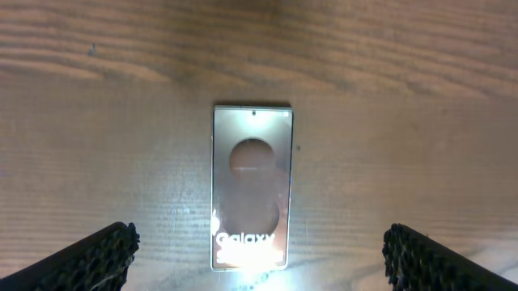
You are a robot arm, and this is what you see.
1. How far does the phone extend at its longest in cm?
16.2 centimeters
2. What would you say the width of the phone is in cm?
7.6 centimeters
